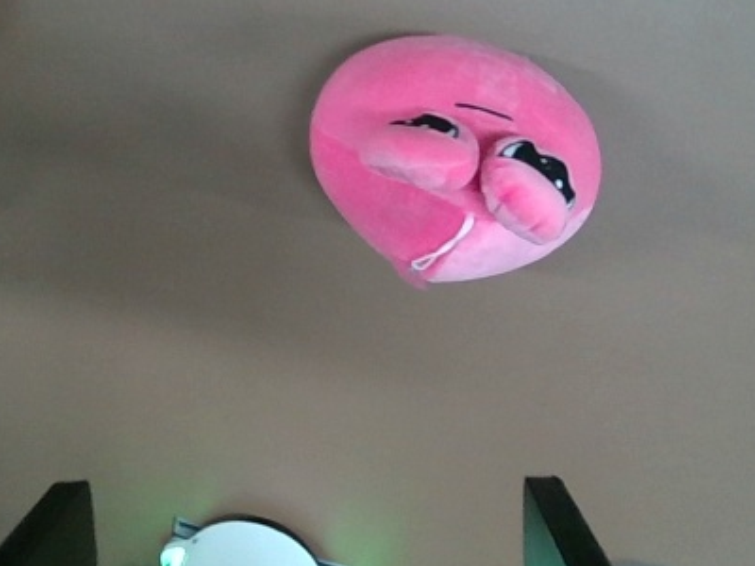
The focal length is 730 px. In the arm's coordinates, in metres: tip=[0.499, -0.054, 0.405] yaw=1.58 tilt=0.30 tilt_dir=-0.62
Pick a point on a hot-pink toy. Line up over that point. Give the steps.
Hot-pink toy: at (455, 155)
Going straight down, the gripper lands at: (410, 191)
Error right in the image ≈ 0.021 m
Error up in the image ≈ 0.020 m
Image right, in the arm's axes = (cos(yaw), sin(yaw)) = (cos(1.58), sin(1.58)) = (-0.009, 1.000)
Image up, in the arm's axes = (-sin(yaw), cos(yaw)) = (-1.000, -0.009)
Move = error right × image right + error up × image up = 0.021 × (-0.009, 1.000) + 0.020 × (-1.000, -0.009) = (-0.020, 0.021) m
New position = tip + move = (0.499, -0.054) + (-0.020, 0.021) = (0.479, -0.033) m
Distance to move = √((-0.020)² + 0.021²) = 0.029 m
Lined up to begin with (within 0.02 m)? 0.029 ≥ 0.02, so no
